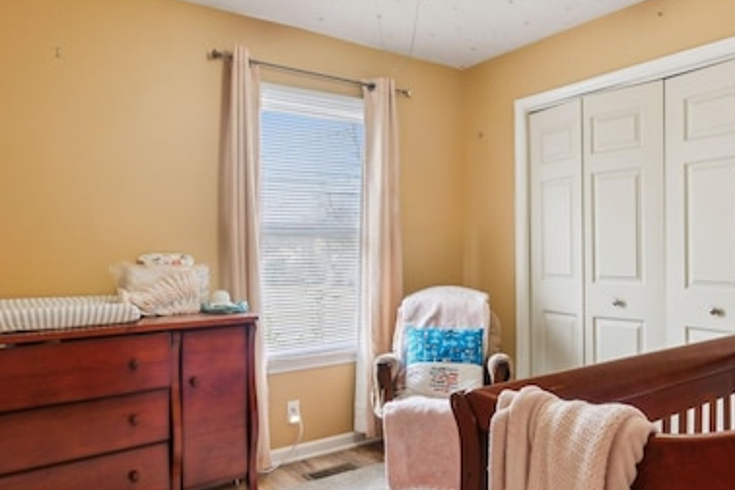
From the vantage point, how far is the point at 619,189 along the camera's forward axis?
277 cm

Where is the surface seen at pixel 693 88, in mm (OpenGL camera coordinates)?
(1487, 714, -2428)

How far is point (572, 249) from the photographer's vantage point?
9.91ft

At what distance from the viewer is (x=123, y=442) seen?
2341mm

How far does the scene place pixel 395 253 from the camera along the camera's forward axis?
3.37 m

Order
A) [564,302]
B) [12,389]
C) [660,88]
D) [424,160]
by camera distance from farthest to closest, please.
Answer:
[424,160]
[564,302]
[660,88]
[12,389]

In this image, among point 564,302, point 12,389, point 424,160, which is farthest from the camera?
point 424,160

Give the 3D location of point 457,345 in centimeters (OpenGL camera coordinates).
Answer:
(49, -53, -292)

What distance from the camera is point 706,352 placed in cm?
125

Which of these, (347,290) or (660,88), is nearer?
(660,88)

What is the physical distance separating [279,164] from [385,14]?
3.14ft

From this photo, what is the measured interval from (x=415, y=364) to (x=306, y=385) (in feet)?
2.20

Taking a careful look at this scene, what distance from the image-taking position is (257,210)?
9.79ft

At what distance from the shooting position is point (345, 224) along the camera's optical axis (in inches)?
132

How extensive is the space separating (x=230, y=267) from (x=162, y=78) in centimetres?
94

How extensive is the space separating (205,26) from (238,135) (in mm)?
559

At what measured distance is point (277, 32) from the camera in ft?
10.4

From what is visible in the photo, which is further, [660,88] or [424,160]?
[424,160]

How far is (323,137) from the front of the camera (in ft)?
10.8

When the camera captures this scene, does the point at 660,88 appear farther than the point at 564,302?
No

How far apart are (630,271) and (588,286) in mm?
274

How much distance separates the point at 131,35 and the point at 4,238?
3.43ft

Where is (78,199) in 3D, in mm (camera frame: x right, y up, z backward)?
(-1238, 194, -2707)
